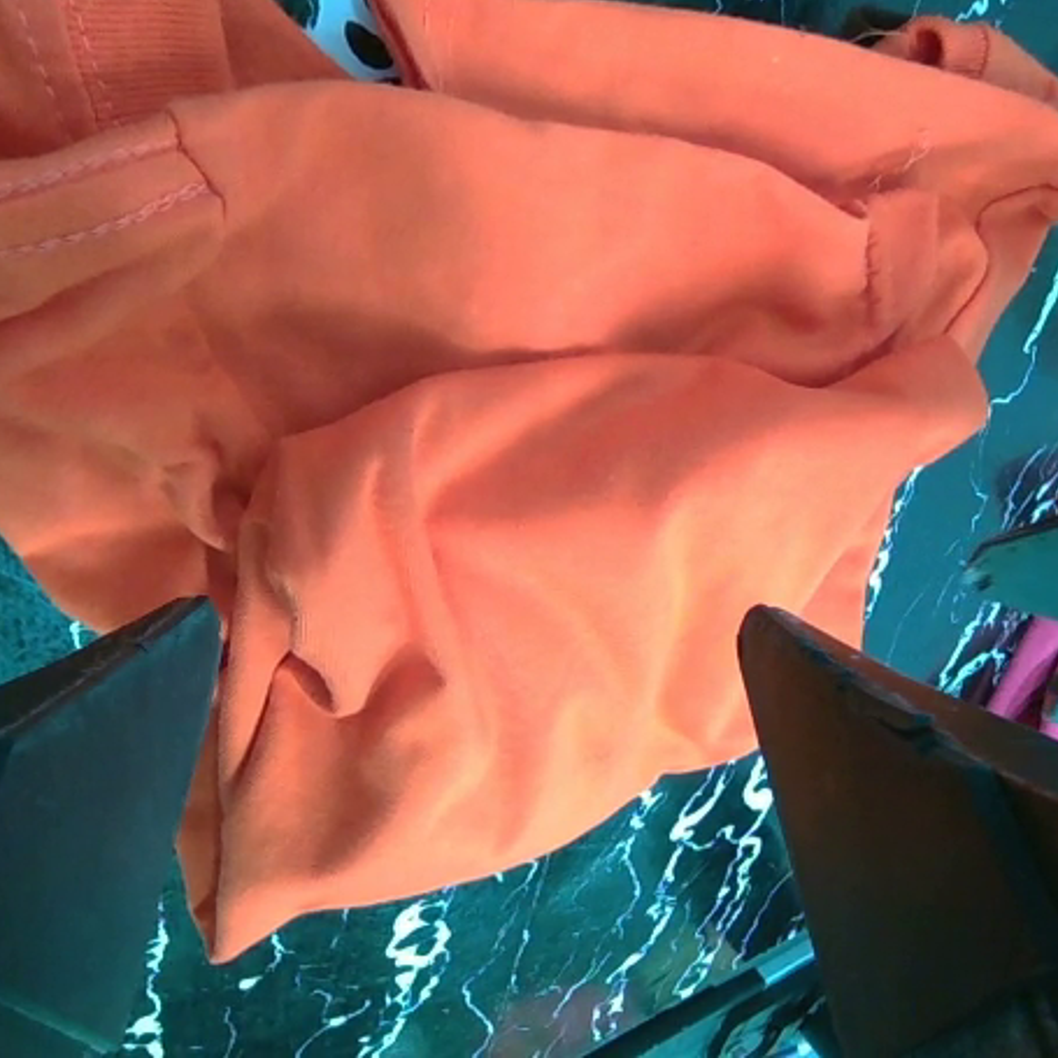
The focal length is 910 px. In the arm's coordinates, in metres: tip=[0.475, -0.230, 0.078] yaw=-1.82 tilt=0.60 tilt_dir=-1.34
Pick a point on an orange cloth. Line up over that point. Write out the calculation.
Orange cloth: at (526, 361)
Going straight down, the gripper lands at: (428, 567)
Gap right in the picture ~ 0.034 m
Gap up in the picture ~ 0.023 m
Picture right, in the arm's axes = (cos(yaw), sin(yaw)) = (cos(-1.82), sin(-1.82)) = (-0.247, -0.969)
Picture up, in the arm's axes = (-sin(yaw), cos(yaw)) = (0.969, -0.247)
Move = gap right * picture right + gap up * picture up = 0.034 * (-0.247, -0.969) + 0.023 * (0.969, -0.247) = (0.014, -0.039) m
Target = tip + move = (0.475, -0.230) + (0.014, -0.039) = (0.489, -0.269) m
Distance to move = sqrt(0.014**2 + (-0.039)**2) = 0.041 m
Already lined up (within 0.02 m)? 0.041 >= 0.02, so no
